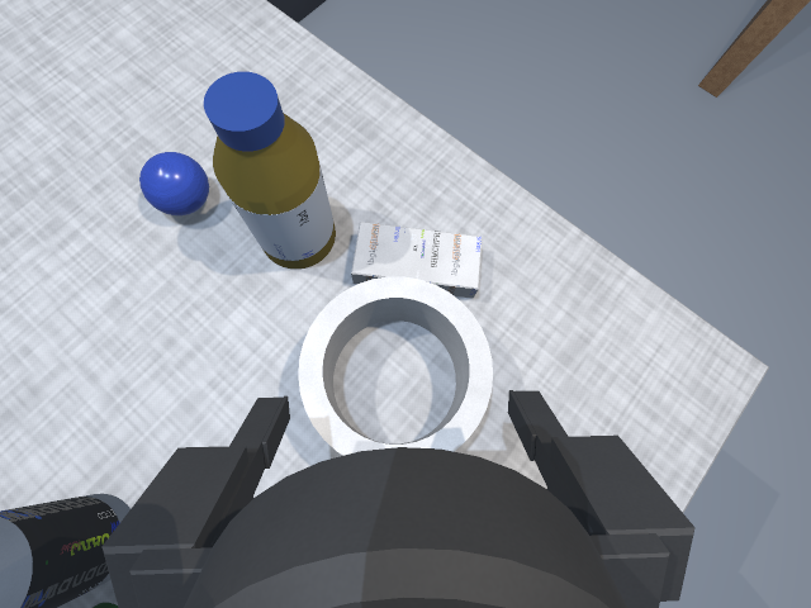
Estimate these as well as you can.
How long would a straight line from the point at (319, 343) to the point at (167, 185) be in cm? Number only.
14
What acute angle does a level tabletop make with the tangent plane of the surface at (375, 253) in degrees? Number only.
0
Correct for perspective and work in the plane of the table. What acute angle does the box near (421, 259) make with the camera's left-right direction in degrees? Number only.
7
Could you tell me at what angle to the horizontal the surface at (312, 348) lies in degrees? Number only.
0
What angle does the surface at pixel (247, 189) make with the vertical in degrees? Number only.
26
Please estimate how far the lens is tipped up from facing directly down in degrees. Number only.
17
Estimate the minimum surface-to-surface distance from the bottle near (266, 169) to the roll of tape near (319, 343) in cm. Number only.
4
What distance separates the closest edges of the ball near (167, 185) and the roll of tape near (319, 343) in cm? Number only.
12
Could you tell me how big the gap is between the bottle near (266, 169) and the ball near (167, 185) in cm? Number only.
3
